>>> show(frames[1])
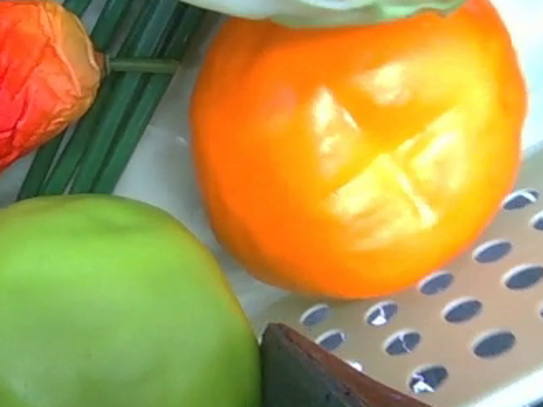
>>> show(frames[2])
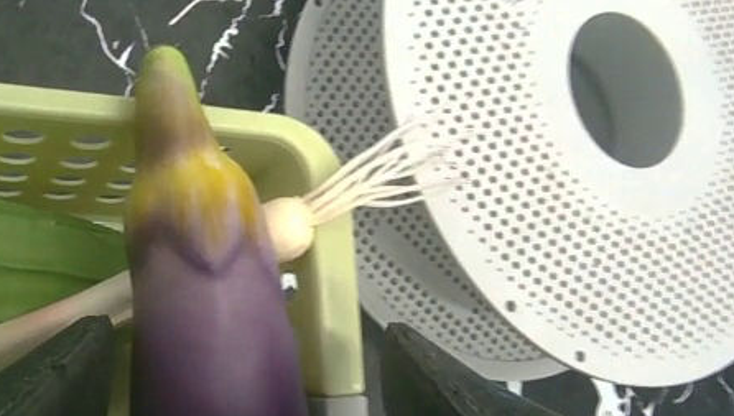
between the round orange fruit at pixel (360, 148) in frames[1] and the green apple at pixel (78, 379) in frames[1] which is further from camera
The round orange fruit sits farther back.
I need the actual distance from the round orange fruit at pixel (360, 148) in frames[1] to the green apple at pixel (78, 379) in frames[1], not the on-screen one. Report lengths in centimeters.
approx 7.8 centimeters
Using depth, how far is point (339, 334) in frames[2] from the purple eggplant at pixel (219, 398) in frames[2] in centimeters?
It's about 4.2 centimeters.
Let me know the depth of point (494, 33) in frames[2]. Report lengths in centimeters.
Depth: 23.0 centimeters.
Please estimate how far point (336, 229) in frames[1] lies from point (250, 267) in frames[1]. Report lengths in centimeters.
That's roughly 2.8 centimeters.
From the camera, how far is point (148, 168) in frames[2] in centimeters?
13.3 centimeters, roughly.
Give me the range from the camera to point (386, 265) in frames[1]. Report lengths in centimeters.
It's about 16.9 centimeters away.
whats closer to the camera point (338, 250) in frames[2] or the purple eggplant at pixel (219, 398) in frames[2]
The purple eggplant at pixel (219, 398) in frames[2].
